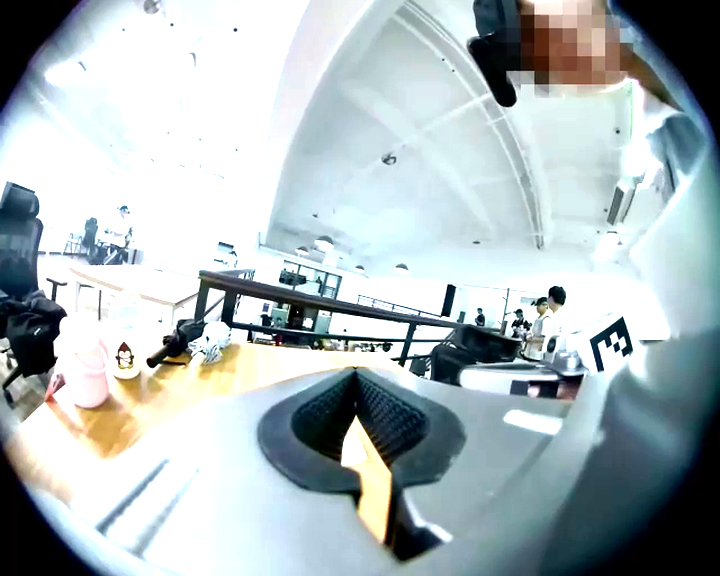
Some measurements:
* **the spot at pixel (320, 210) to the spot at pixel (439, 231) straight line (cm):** 347
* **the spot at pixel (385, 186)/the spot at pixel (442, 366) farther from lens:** spot at pixel (385, 186)
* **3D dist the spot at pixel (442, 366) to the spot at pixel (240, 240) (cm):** 540
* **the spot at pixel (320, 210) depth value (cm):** 470
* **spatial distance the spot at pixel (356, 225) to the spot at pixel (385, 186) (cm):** 204
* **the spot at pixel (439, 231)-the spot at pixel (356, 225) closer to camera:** spot at pixel (439, 231)
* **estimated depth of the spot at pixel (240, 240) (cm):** 428
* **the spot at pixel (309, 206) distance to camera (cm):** 454
